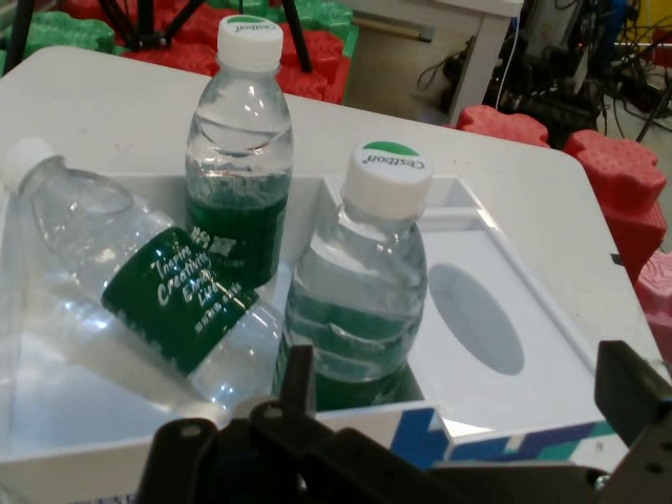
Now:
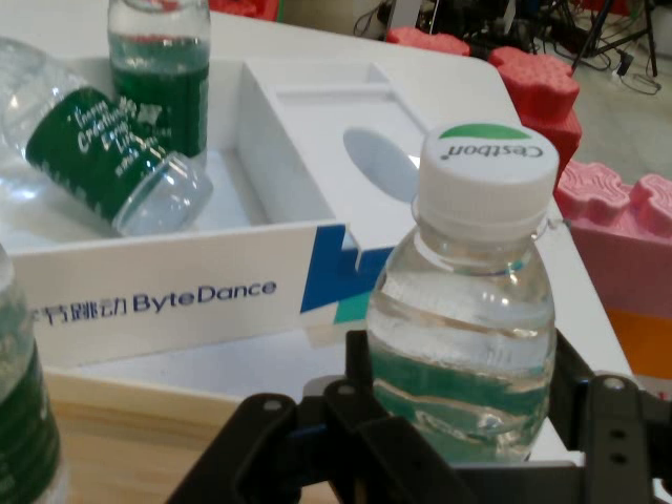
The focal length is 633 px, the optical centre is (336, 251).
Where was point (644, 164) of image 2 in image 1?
out of view
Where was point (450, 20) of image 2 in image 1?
[519, 78]
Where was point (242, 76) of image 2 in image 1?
[318, 192]
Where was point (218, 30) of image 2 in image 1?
[291, 117]
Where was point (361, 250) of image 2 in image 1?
[453, 442]
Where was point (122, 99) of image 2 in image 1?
[195, 229]
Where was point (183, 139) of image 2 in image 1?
[255, 269]
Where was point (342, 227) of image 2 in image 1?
[431, 410]
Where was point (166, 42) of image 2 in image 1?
[248, 177]
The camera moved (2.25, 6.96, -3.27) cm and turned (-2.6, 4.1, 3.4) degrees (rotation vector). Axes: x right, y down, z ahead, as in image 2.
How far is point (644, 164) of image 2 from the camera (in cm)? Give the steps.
Same point in image 1: out of view, so can't triangulate
Estimated depth ≈ 180.3 cm
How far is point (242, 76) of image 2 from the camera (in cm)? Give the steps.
Same point in image 1: (318, 192)
Lens distortion: small
With the camera's turn undone = (318, 192) rotated by (2.6, -4.1, -3.4) degrees = (268, 165)
Parallax in y = 165 - 76 = 89 px
Pixels from centre = 165 - 251 = -86 px
Depth = (focal length × move down - pixels from centre × move ahead) / parallax = (633 × 6.96 - (-86) × (-3.27)) / 89 = (4405.68 - 281.22) / 89 = 4124.46 / 89 = 46.3 cm
